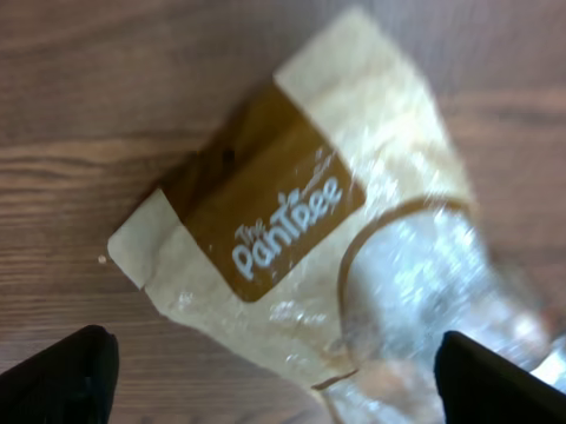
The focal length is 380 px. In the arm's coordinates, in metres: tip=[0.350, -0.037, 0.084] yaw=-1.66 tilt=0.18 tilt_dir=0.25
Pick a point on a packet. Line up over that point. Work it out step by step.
Packet: at (300, 246)
Going straight down, the gripper lands at: (281, 245)
Gap right in the image: about 0.007 m
Gap up in the image: about -0.001 m
Image right, in the arm's axes = (cos(yaw), sin(yaw)) = (cos(-1.66), sin(-1.66)) = (-0.089, -0.996)
Image up, in the arm's axes = (-sin(yaw), cos(yaw)) = (0.996, -0.089)
Move = gap right * image right + gap up * image up = 0.007 * (-0.089, -0.996) + (-0.001) * (0.996, -0.089) = (-0.002, -0.007) m
Target = tip + move = (0.350, -0.037) + (-0.002, -0.007) = (0.348, -0.044) m
Length of the move = sqrt((-0.002)^2 + (-0.007)^2) = 0.007 m
Lined up before moving (within 0.02 m)? 0.007 < 0.02, so yes
